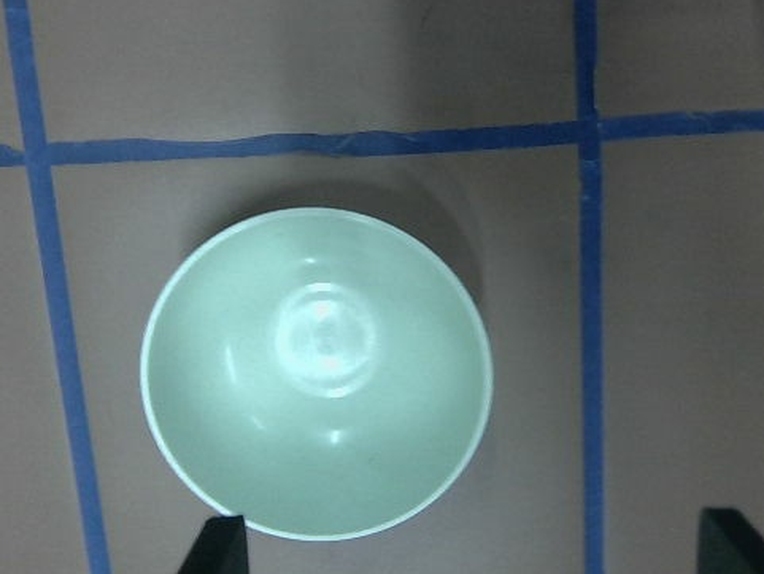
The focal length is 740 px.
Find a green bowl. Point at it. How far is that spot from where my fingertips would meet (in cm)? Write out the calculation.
Where the fingertips would meet: at (468, 528), depth ≈ 16.0 cm
Green bowl: at (316, 355), depth ≈ 33.5 cm
Ahead = object depth − fingertip depth = 33.5 − 16.0 = 17.5 cm
Right of the fingertips ≈ -5.5 cm
Down from the fingertips ≈ -1.6 cm
Total distance = √(ahead² + right² + down²) = √(17.5² + (-5.5)² + (-1.6)²) = 18.4 cm
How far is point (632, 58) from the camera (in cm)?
32.2
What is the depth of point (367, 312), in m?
0.332
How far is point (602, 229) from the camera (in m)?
0.336
